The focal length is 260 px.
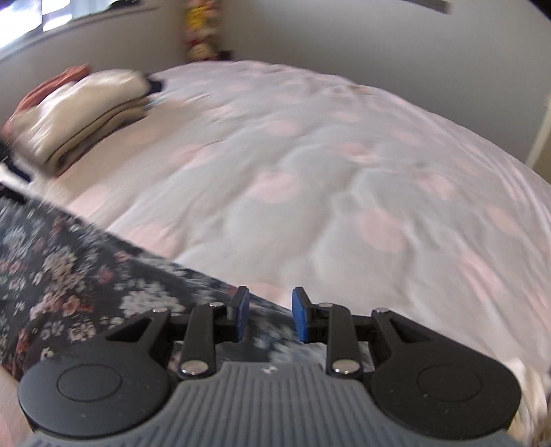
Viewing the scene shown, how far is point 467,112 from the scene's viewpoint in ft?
3.413

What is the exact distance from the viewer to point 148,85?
0.487 m

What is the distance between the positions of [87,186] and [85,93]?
24.6 cm

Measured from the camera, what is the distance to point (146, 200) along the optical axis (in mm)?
309

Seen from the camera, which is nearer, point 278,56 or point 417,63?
point 417,63

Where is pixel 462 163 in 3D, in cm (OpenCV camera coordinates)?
(41.2, -14.9, 43.6)

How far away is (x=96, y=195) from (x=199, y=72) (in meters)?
0.714

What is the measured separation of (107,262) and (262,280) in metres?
0.158

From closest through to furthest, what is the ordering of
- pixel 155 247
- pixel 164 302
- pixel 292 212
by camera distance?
pixel 164 302 → pixel 155 247 → pixel 292 212

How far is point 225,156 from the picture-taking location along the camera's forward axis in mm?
380

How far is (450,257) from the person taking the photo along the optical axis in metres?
0.262

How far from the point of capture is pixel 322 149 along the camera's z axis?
40.9cm

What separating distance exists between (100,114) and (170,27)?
5.407 feet

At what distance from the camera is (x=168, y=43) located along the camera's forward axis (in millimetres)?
1430

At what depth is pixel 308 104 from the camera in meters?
0.557

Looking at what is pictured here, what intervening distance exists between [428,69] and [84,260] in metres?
1.645

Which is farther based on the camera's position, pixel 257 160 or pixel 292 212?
pixel 257 160

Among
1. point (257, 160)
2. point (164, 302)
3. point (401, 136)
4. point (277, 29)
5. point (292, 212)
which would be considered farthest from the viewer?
point (277, 29)

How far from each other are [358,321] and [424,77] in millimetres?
1581

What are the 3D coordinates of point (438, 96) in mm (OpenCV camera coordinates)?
(943, -772, 1095)

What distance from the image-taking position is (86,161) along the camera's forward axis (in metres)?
0.376

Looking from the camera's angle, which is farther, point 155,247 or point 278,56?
point 278,56

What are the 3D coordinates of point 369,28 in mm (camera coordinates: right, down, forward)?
(561, -1177, 1072)
